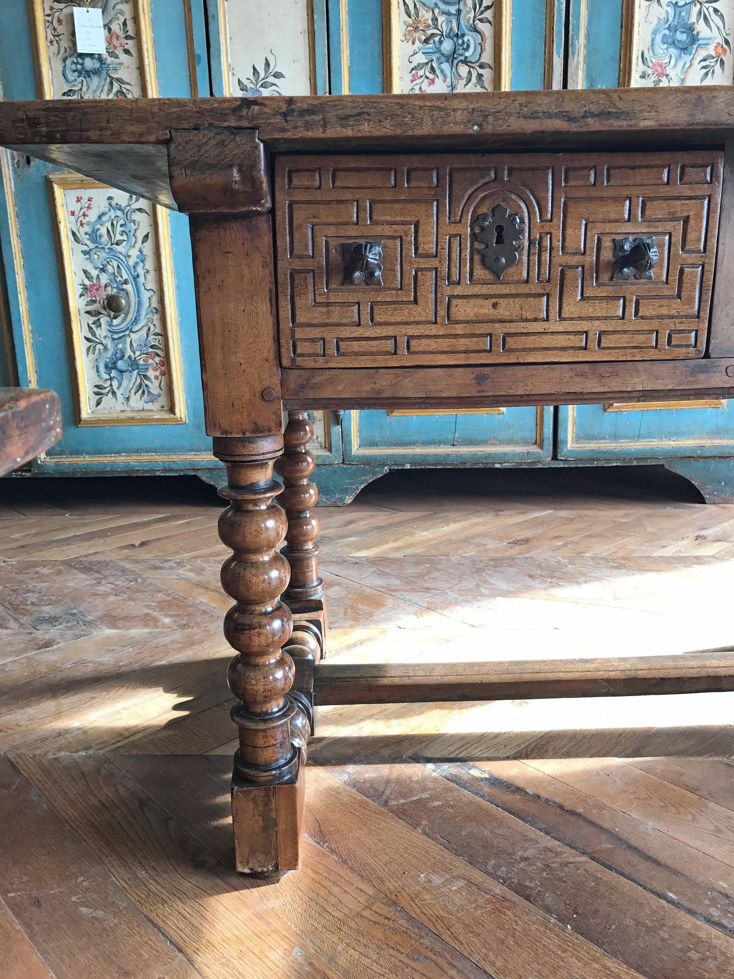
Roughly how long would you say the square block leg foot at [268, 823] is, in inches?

About 5.1 inches.

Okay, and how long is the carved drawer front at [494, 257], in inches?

About 16.9 inches.

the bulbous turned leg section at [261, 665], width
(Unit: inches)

About 2.5 inches.

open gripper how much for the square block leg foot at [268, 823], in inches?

About 2.9 inches.

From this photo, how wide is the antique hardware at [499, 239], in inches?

About 1.9 inches.

